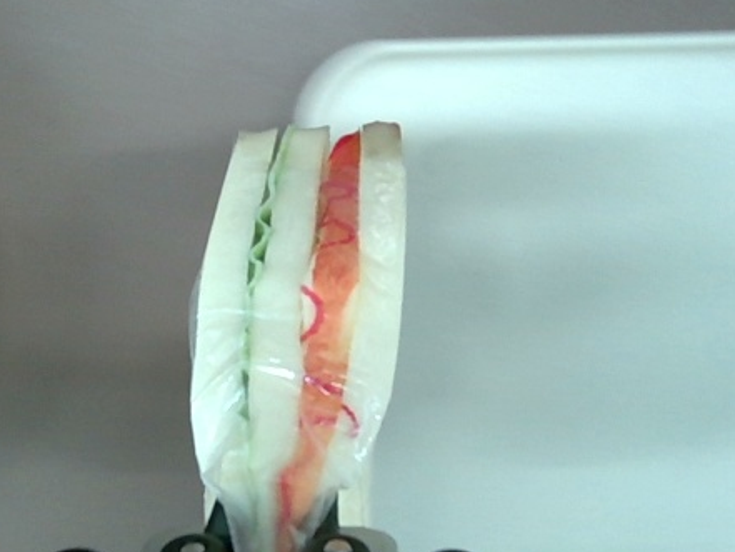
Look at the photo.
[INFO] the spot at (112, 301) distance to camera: 28.5 centimeters
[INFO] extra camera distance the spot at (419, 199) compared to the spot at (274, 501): 14.7 centimeters
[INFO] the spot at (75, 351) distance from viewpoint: 29.3 centimeters
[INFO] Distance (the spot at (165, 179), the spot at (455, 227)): 12.4 centimeters
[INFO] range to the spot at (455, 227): 27.6 centimeters
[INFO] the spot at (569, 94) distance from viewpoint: 26.0 centimeters
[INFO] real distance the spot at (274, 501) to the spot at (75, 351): 20.6 centimeters
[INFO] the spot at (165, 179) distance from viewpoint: 26.9 centimeters
